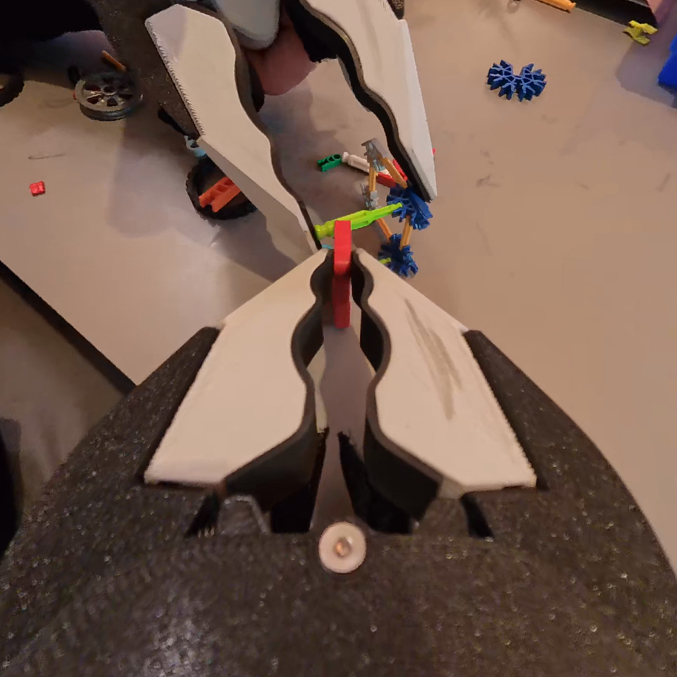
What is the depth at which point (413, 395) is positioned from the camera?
0.263 ft

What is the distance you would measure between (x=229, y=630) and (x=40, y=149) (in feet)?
0.913

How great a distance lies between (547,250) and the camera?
19.8cm

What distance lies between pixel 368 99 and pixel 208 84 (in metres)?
0.058

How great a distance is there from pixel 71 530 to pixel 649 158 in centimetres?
31.0

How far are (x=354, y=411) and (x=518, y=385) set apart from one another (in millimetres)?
94

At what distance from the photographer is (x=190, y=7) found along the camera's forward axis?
0.124 metres

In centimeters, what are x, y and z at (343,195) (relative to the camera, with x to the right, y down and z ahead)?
(0.4, -8.1, 21.2)

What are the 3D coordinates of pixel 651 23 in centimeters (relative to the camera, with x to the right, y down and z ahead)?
(24.5, -24.6, 27.5)

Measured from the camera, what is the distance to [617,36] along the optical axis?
0.270m

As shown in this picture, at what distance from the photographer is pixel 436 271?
194 mm

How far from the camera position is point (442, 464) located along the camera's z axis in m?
0.068

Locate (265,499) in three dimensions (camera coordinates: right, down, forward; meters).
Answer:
(-0.013, 0.027, 0.073)

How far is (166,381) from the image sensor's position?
0.083 metres

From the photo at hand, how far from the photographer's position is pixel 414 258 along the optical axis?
0.197 meters

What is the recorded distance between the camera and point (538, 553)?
2.27 inches
